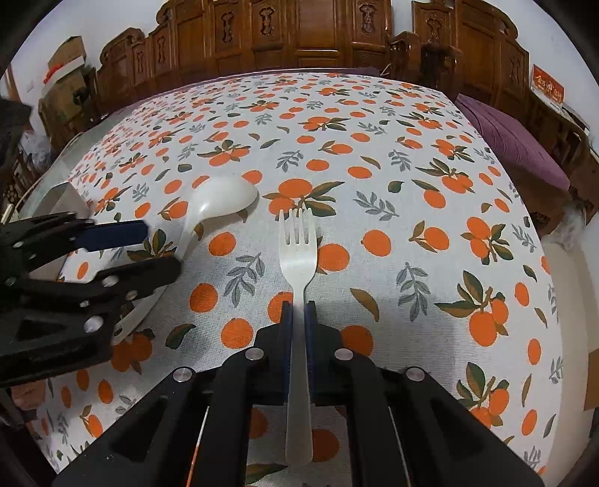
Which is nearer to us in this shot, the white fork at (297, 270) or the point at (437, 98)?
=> white fork at (297, 270)
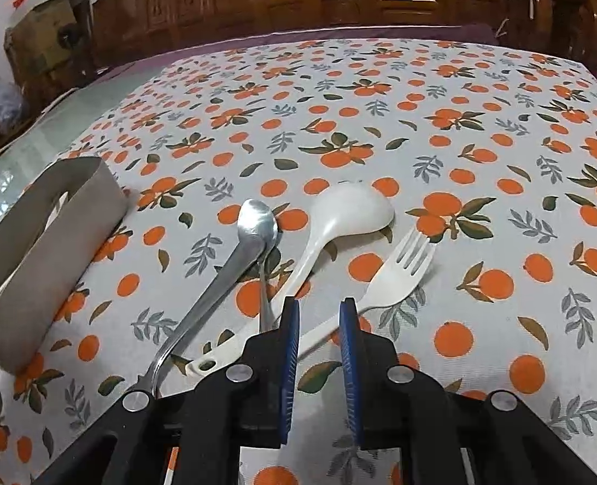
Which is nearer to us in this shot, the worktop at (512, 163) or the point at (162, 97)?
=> worktop at (512, 163)
